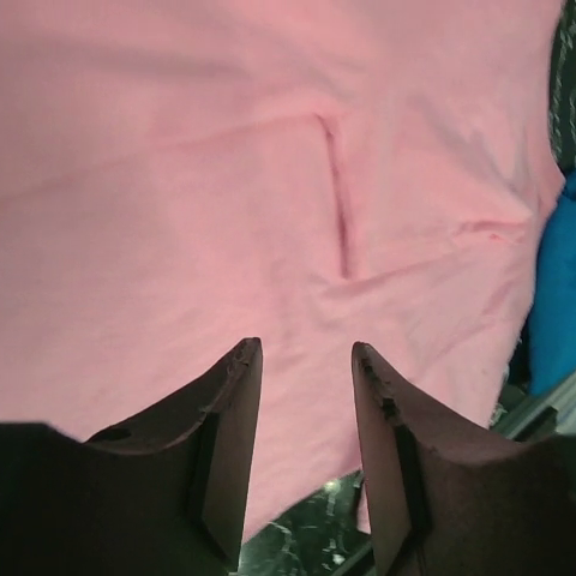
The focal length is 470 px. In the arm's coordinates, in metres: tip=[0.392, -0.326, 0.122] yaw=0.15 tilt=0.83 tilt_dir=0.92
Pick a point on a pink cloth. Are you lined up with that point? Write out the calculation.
Pink cloth: pixel (168, 180)
Going straight down, the gripper lands at: (174, 276)
Offset right in the image ≈ 0.000 m
Offset up in the image ≈ 0.046 m
Image right, in the arm's axes = (cos(yaw), sin(yaw)) = (cos(0.15), sin(0.15)) = (0.989, 0.149)
Image up, in the arm's axes = (-sin(yaw), cos(yaw)) = (-0.149, 0.989)
Move = offset right × image right + offset up × image up = 0.000 × (0.989, 0.149) + 0.046 × (-0.149, 0.989) = (-0.007, 0.045) m
New position = tip + move = (0.392, -0.326) + (-0.007, 0.045) = (0.385, -0.281) m
Distance to move = √((-0.007)² + 0.045²) = 0.046 m
Lined up (within 0.02 m)? 0.046 ≥ 0.02, so no
